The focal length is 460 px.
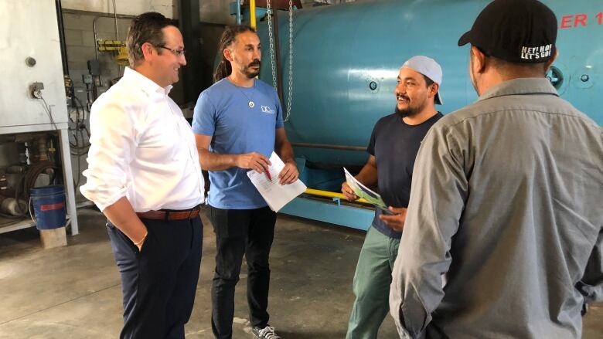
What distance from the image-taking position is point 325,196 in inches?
170

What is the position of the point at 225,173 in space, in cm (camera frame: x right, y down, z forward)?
(-37, 2, 225)

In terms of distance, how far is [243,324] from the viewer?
264cm

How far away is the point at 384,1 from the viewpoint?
151 inches

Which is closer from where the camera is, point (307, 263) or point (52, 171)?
point (307, 263)

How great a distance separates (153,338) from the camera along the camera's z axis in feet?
5.53

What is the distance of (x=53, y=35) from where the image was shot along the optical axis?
13.6 ft

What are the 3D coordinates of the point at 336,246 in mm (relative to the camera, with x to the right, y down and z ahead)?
(299, 656, 3904)

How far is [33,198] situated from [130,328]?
2.95 m

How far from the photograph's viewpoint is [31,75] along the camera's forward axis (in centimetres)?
405

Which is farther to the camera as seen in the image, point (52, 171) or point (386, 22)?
point (52, 171)

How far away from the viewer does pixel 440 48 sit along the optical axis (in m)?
3.33

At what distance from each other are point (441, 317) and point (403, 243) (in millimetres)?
208

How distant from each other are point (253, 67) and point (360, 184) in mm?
902

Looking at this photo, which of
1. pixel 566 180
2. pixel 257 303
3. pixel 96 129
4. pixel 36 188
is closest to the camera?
pixel 566 180

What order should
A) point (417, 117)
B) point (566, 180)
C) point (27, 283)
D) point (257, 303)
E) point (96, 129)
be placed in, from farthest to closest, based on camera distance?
point (27, 283), point (257, 303), point (417, 117), point (96, 129), point (566, 180)

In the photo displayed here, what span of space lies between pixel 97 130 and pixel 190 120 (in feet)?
16.6

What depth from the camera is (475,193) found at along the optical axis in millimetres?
942

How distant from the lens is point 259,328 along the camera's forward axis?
2.48 metres

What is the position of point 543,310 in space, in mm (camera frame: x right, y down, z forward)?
(520, 302, 987)

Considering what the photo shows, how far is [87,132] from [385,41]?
12.3ft

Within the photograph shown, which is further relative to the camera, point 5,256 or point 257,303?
point 5,256

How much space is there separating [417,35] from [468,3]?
16.0 inches
